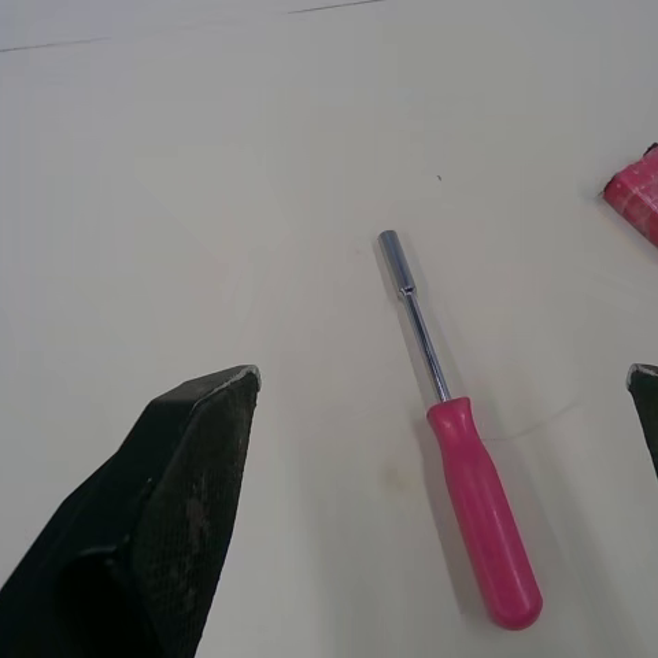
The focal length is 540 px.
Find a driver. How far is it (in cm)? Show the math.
Pixel: (461, 465)
Edge pixels: (389, 231), (522, 629)
Span in pixels = sqrt((522 - 389)**2 + (629 - 231)**2) = 420 px
Actual span ~ 17.8 cm
Depth = focal length * actual span / span in pixels = 540 * 17.8 / 420 = 22.9 cm
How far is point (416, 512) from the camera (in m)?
0.220
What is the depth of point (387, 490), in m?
0.222
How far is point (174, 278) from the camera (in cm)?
25.3
